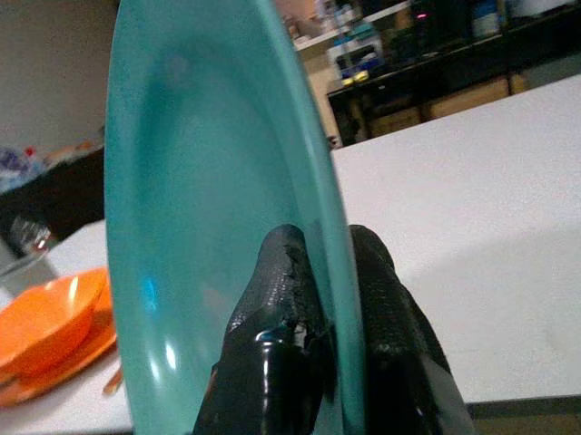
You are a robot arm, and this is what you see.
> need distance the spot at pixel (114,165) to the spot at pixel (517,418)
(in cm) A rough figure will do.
Roughly 26 centimetres.
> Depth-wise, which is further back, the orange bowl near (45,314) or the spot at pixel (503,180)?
The orange bowl near (45,314) is deeper.
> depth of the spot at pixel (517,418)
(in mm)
213 millimetres from the camera.
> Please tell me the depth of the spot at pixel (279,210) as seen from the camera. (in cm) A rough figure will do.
Its depth is about 11 centimetres.
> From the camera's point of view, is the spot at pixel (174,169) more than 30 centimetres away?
no
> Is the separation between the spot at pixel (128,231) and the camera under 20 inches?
yes
